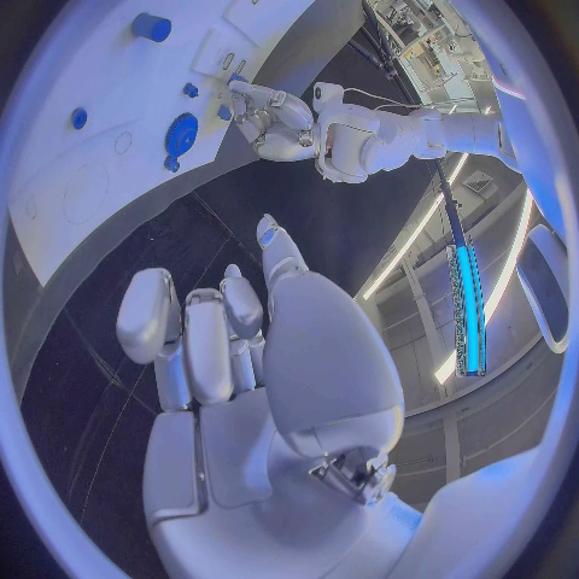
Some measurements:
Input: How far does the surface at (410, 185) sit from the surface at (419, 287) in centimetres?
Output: 162.4 cm.
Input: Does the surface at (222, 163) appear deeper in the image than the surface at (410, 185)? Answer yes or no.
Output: No.
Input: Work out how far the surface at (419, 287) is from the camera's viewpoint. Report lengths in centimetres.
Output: 201.3 cm.
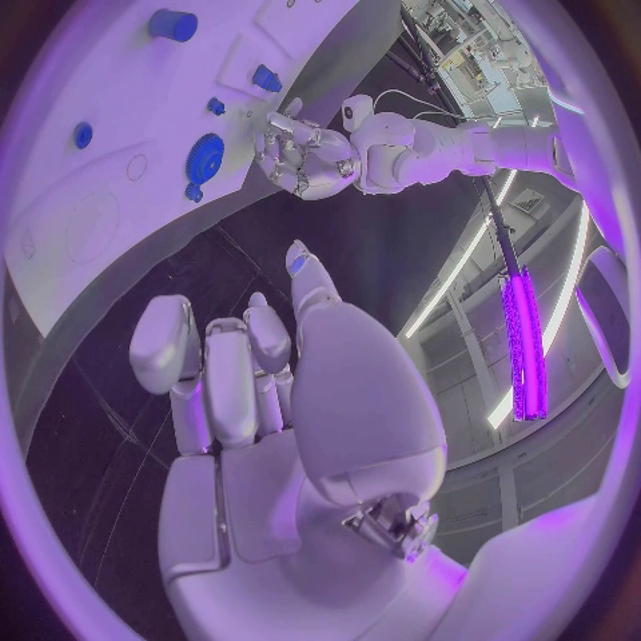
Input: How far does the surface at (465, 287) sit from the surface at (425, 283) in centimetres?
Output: 223.8 cm.
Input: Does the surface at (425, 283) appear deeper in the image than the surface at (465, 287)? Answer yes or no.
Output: No.
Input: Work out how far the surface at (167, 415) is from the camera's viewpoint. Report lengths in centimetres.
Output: 49.4 cm.
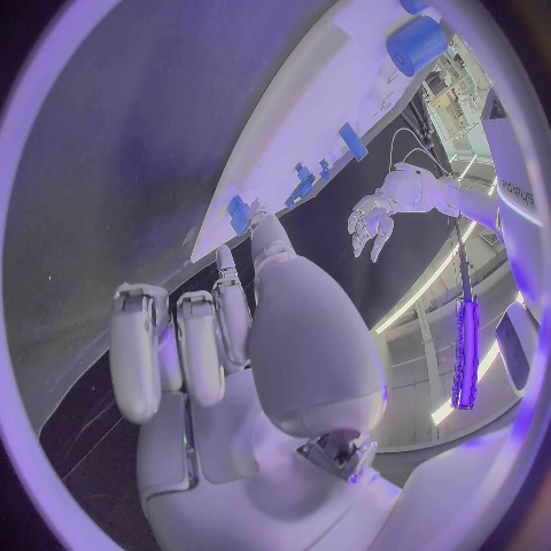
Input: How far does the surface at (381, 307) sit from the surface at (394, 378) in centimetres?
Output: 192.9 cm.
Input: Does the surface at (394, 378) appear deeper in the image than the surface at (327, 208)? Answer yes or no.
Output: Yes.
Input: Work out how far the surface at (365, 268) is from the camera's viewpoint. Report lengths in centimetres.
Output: 112.1 cm.
